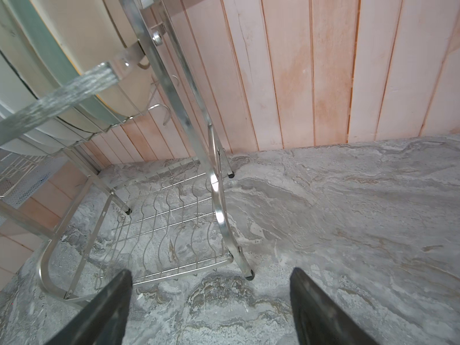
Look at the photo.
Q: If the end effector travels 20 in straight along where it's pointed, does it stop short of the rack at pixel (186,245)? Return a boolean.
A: False
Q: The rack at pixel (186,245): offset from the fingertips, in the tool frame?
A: Go 0.059 m to the left, 0.234 m down and 0.243 m forward.
